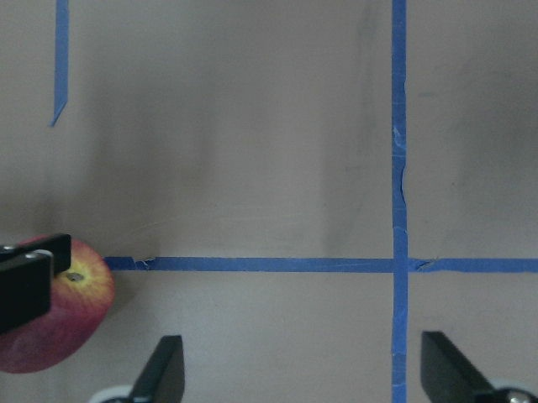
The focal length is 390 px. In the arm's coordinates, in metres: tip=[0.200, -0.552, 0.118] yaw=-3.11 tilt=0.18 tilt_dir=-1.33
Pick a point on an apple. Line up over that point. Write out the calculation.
Apple: at (32, 348)
Where the gripper would land: (295, 293)
Offset right in the picture ≈ -0.134 m
Offset up in the picture ≈ -0.011 m
Picture right, in the arm's axes = (cos(yaw), sin(yaw)) = (cos(-3.11), sin(-3.11)) = (-1.000, -0.032)
Picture up, in the arm's axes = (-sin(yaw), cos(yaw)) = (0.032, -1.000)
Move = offset right * picture right + offset up * picture up = -0.134 * (-1.000, -0.032) + (-0.011) * (0.032, -1.000) = (0.134, 0.015) m
Target = tip + move = (0.200, -0.552) + (0.134, 0.015) = (0.334, -0.537) m
Distance to move = sqrt(0.134^2 + 0.015^2) = 0.135 m
Already lined up (within 0.02 m)? 0.135 >= 0.02, so no
